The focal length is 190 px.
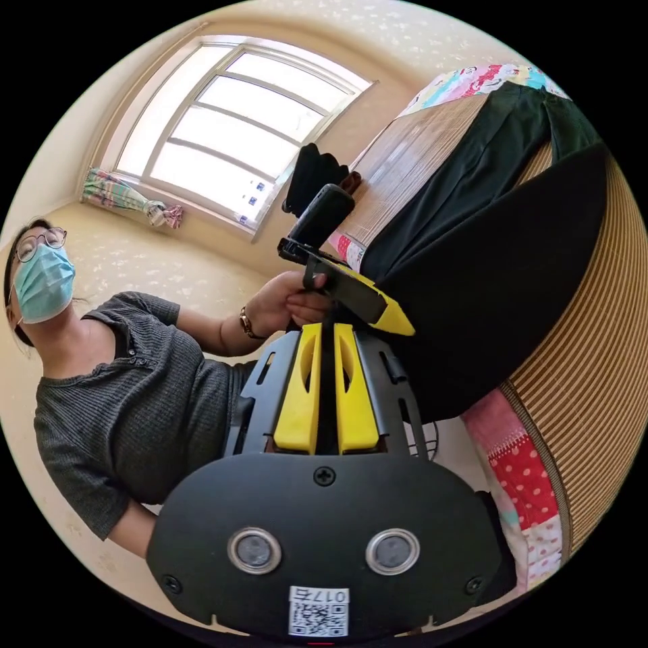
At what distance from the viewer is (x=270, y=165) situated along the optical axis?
1242mm

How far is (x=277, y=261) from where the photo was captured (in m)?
1.680

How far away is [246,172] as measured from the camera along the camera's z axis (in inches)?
48.59

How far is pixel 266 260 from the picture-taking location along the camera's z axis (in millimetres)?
1651

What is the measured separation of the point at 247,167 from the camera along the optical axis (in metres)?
1.204

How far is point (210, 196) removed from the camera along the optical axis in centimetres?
128.0

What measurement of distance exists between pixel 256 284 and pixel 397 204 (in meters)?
1.353

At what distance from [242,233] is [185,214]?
23.36 inches

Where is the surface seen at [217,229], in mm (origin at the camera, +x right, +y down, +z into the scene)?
(-960, -897, 1392)

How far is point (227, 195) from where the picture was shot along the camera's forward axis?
1.318 meters

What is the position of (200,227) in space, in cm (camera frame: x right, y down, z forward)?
(-111.9, -92.1, 133.8)

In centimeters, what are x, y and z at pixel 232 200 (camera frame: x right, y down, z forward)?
(-83.1, -117.1, 135.6)

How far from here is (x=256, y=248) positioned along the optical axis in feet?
5.148

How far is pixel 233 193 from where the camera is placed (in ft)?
4.324

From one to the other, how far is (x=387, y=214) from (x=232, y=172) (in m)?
1.665
